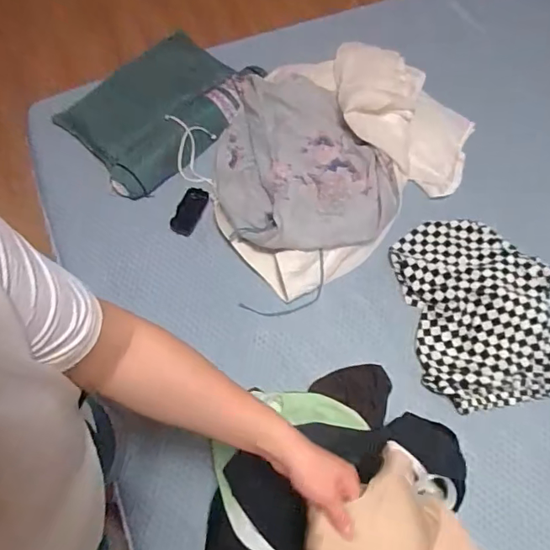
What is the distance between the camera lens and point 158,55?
1163 millimetres

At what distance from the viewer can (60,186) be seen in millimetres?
1077

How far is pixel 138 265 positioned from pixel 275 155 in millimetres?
372

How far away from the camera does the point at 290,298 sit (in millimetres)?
952

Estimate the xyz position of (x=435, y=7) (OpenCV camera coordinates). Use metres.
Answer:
(0.466, -0.776, 1.405)

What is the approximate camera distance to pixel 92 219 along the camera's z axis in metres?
1.057

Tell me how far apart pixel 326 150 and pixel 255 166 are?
0.163m

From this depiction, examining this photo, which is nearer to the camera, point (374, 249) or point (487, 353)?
point (487, 353)

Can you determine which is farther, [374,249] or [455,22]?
[455,22]

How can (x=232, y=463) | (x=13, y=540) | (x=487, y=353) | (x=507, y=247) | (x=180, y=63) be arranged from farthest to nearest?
(x=180, y=63) > (x=507, y=247) > (x=487, y=353) > (x=232, y=463) > (x=13, y=540)

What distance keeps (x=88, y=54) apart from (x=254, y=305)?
39.97 inches

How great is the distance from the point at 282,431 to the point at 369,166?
698 millimetres

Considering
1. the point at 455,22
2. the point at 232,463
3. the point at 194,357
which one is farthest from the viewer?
the point at 455,22

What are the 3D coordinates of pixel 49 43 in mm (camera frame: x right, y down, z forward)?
(-664, -681, 1421)

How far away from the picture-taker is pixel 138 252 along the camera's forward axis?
1.041m

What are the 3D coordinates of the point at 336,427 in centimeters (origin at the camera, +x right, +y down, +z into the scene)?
(10.7, 26.4, 83.6)

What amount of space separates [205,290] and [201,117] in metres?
0.406

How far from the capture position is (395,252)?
39.36 inches

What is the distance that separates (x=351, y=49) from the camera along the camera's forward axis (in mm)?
1107

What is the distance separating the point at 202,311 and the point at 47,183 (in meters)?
0.459

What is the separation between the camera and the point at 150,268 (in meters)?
1.034

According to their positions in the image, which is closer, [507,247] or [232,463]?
[232,463]

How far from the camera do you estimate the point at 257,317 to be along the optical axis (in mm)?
972
